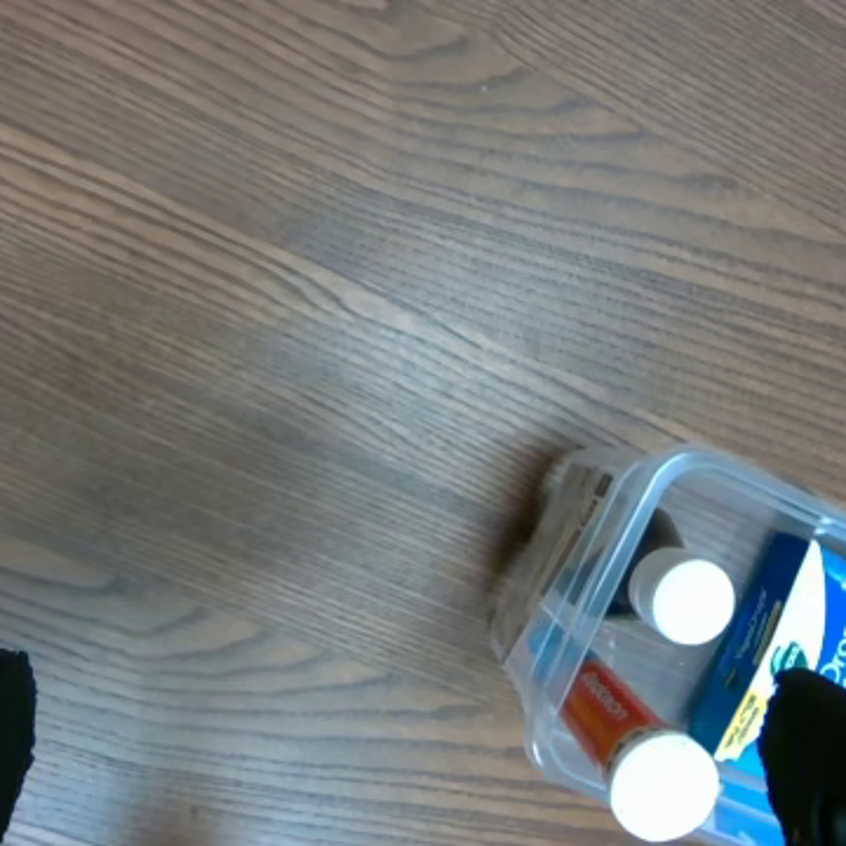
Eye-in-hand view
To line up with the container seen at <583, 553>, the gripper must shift right.
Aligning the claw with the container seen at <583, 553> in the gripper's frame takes 7 cm to the right and 11 cm down.
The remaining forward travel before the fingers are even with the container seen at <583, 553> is 18 cm.
